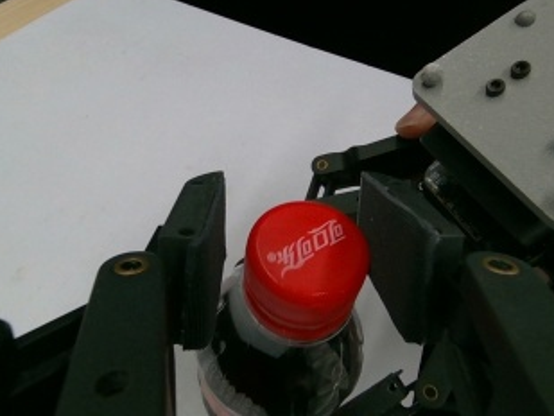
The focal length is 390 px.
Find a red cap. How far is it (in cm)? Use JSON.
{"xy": [305, 259], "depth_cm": 10.3}
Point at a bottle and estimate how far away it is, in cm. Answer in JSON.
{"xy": [280, 361], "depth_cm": 11.9}
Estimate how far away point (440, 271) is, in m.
0.079
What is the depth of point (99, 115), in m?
0.372
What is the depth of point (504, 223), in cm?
10.7
